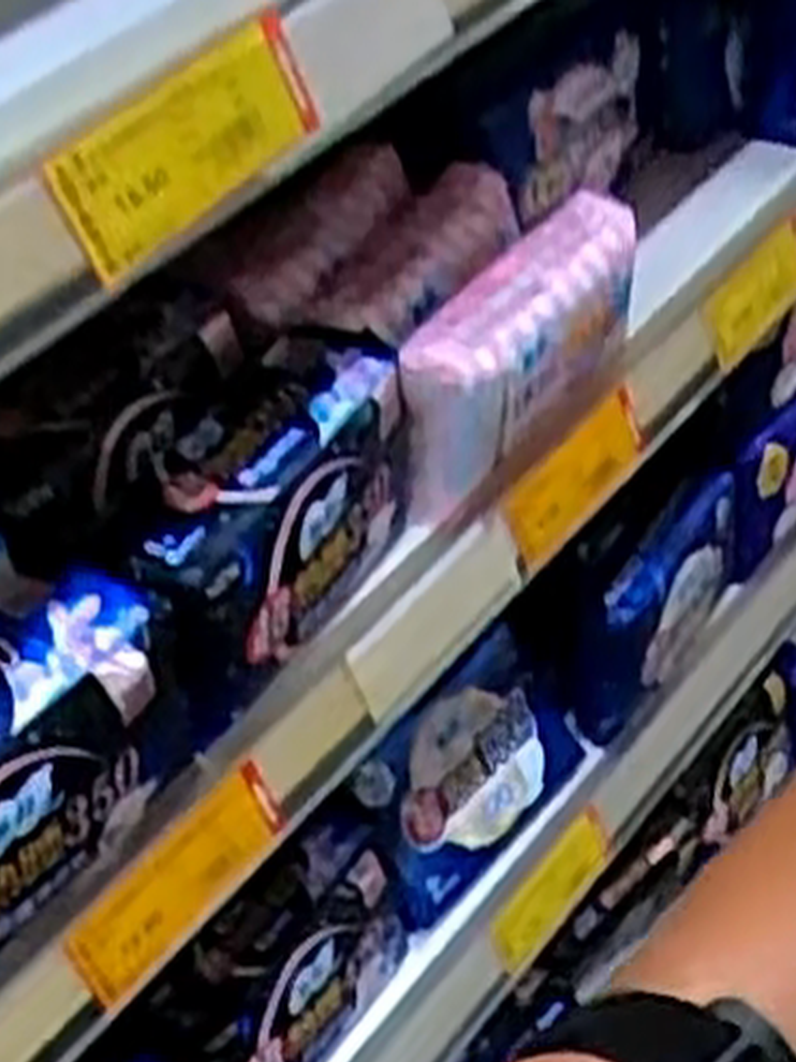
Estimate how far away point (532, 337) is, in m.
0.685
